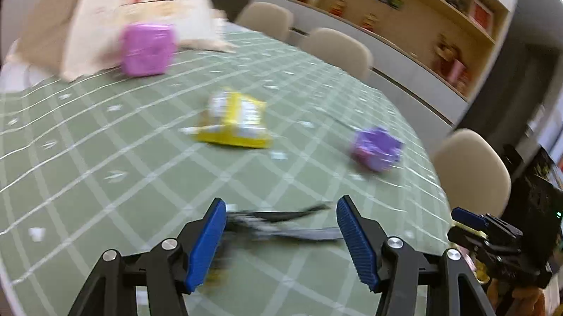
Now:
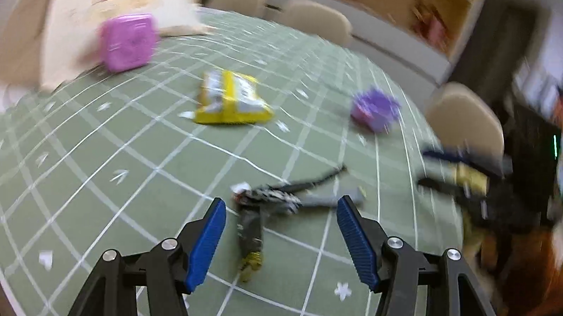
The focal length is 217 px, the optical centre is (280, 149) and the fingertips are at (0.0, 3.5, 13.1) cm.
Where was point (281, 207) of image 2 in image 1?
[258, 234]
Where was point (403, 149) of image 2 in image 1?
[400, 191]
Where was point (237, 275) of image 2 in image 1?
[203, 292]
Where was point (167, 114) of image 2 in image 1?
[172, 126]
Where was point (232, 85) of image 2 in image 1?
[236, 108]
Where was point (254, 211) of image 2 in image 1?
[231, 233]
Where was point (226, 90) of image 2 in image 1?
[229, 112]
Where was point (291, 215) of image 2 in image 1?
[266, 243]
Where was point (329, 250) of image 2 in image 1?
[299, 281]
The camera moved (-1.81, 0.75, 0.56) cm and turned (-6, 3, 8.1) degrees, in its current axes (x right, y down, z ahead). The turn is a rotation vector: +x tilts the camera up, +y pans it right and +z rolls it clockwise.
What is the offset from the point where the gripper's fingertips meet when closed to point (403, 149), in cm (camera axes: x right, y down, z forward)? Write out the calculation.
In image 1: (400, 191)
Lens distortion: noticeable, but triangulation still works here
Without the rotation = (400, 191) rotated by (6, -3, -8.1) degrees = (387, 151)
Shift in x = 387 − 403 = -16 px
Pixels from centre = 387 − 280 = 107 px
Depth = (focal length × move right − pixels from centre × move ahead) ÷ shift = (217 × (-1.81) − 107 × 0.56) ÷ (-16) = (-392.77 − 59.92) ÷ (-16) = -452.69 ÷ (-16) = 28.3 cm
Right of the camera ≈ 18.2 cm
Down from the camera ≈ 0.0 cm
Offset = (right, down, depth) − fingertips = (18.2, 0.0, 28.3) − (0.0, 3.5, 13.1) = (18.2, -3.5, 15.2) cm
Between the fingers? no
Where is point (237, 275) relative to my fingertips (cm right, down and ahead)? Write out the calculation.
In image 1: (203, 292)
Lens distortion: too large to triangulate
Estimated depth ≈ 11.9 cm
Right of the camera ≈ -2.7 cm
Down from the camera ≈ 8.0 cm
Offset = (right, down, depth) − fingertips = (-2.7, 8.0, 11.9) − (0.0, 3.5, 13.1) = (-2.7, 4.5, -1.2) cm
Between the fingers? no
